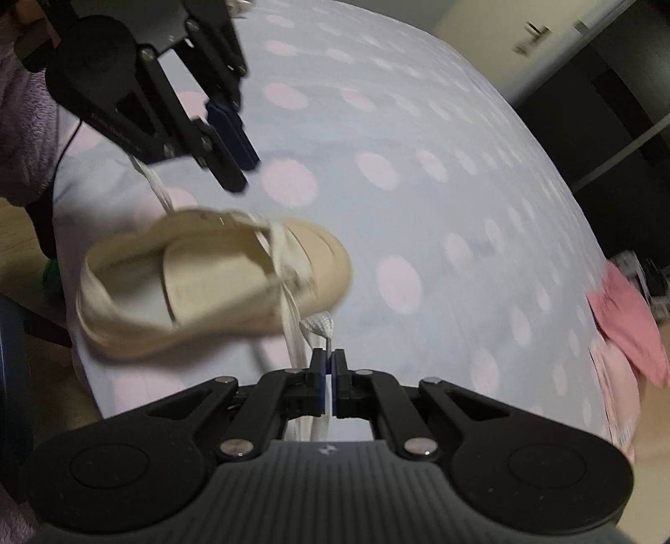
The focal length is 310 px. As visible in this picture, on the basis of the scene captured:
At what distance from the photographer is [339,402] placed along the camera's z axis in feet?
0.33

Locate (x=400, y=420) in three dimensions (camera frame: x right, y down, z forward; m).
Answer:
(0.016, 0.033, 0.068)

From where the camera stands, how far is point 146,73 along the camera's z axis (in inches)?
4.14

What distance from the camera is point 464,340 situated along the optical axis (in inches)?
15.59

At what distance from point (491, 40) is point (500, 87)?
43.2cm

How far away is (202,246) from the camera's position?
236 mm

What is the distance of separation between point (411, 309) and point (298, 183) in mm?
207

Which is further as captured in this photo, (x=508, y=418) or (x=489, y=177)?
(x=489, y=177)

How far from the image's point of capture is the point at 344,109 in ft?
1.57

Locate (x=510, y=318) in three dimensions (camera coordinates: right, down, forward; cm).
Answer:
(30.4, 6.2, 46.7)

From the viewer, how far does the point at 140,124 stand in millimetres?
113

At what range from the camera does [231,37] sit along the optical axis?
145 millimetres

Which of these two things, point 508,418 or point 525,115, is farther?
point 525,115

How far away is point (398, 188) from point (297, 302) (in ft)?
0.94

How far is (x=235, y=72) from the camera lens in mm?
162

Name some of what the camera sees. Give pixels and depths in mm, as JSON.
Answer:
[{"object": "beige canvas shoe", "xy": [218, 267], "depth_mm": 237}]

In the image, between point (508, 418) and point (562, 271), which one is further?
point (562, 271)

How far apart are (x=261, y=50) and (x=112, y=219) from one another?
1.431 feet
